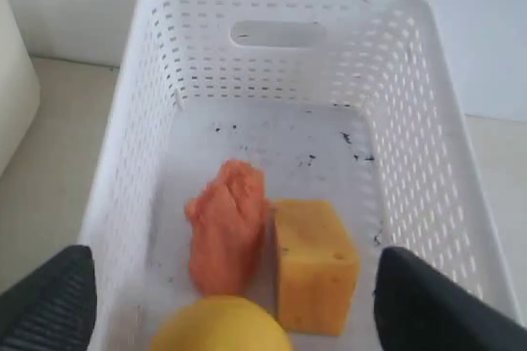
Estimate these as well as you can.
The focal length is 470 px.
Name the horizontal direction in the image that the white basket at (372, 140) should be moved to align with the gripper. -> Left
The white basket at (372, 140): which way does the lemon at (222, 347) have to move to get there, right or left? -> Right
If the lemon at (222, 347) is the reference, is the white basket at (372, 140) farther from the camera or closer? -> Farther
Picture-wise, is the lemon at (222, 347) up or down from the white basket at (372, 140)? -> Down
